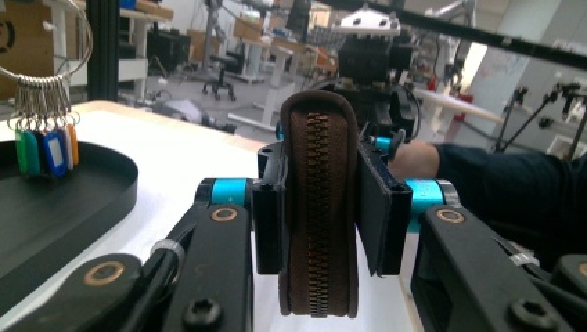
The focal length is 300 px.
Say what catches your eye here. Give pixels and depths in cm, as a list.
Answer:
- tags (44, 148): 29.7 cm

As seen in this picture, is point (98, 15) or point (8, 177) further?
point (98, 15)

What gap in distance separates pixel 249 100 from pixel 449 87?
7.836ft

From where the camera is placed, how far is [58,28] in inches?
70.97

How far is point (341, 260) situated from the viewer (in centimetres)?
9.9

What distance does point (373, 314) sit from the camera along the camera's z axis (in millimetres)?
261

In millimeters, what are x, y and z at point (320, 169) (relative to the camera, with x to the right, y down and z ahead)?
(8, 1, 95)

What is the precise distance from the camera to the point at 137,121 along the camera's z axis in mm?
537

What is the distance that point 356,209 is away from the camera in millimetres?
97

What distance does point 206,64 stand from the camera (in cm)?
379.4

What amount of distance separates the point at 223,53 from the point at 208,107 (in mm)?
1210

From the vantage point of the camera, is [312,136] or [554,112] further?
[554,112]

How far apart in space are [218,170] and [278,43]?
2489 mm

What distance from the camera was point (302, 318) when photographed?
0.239m

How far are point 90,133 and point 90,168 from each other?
0.413 ft

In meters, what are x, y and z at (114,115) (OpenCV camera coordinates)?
(-0.319, -0.090, 0.530)

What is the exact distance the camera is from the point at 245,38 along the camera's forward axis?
3.066 metres

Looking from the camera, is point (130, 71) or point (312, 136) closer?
point (312, 136)
